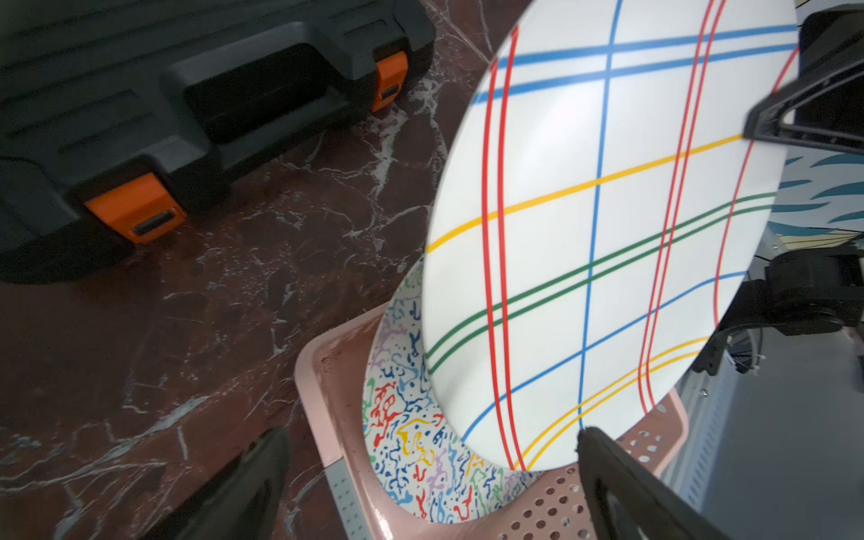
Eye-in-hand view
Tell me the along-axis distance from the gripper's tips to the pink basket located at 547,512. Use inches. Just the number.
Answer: 2.9
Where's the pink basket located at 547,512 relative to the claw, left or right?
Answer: right
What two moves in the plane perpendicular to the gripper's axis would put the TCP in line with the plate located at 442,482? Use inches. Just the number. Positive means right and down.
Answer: [0.4, 6.7]
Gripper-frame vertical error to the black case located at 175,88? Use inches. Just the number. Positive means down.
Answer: -3.8
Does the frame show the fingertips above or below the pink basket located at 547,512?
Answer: Above
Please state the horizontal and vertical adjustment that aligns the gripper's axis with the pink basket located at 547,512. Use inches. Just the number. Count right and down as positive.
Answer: [3.8, 7.6]
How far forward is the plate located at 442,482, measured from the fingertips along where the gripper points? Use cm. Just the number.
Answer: 8.4
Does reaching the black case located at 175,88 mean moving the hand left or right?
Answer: left
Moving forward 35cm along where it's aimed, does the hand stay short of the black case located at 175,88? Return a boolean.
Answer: False
